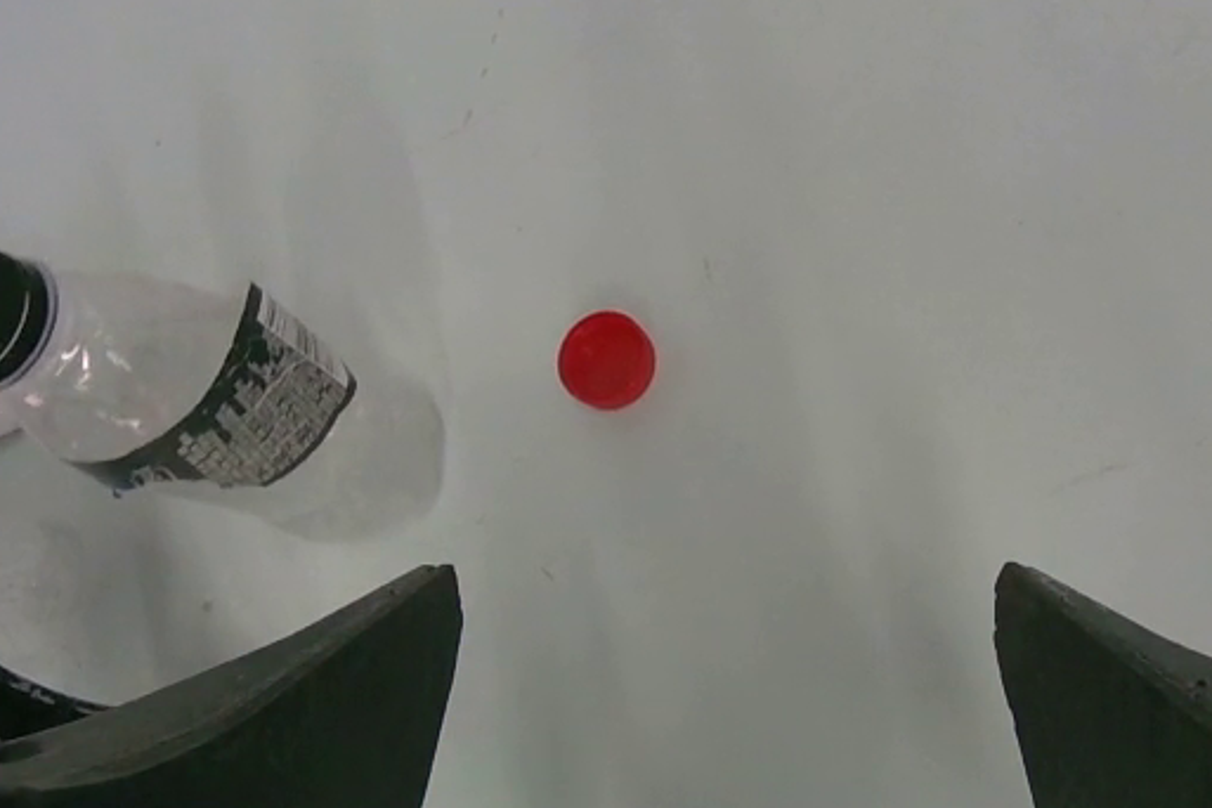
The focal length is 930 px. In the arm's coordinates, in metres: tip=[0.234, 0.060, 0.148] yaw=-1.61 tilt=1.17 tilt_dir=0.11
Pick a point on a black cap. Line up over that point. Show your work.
Black cap: pixel (8, 296)
Going straight down, the gripper lands at: (878, 651)
Gap right in the image ~ -0.157 m
Gap up in the image ~ 0.069 m
Image right, in the arm's axes = (cos(yaw), sin(yaw)) = (cos(-1.61), sin(-1.61)) = (-0.039, -0.999)
Image up, in the arm's axes = (-sin(yaw), cos(yaw)) = (0.999, -0.039)
Move = gap right * image right + gap up * image up = -0.157 * (-0.039, -0.999) + 0.069 * (0.999, -0.039) = (0.075, 0.154) m
New position = tip + move = (0.234, 0.060) + (0.075, 0.154) = (0.309, 0.214) m
Distance to move = sqrt(0.075**2 + 0.154**2) = 0.171 m
Lined up to begin with (within 0.02 m)? 0.171 >= 0.02, so no
